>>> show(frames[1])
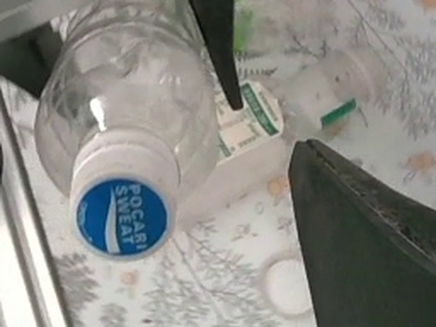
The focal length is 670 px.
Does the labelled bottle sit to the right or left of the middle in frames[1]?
left
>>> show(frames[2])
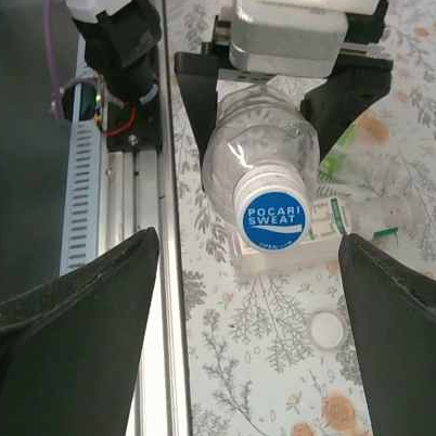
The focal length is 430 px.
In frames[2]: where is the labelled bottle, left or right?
right
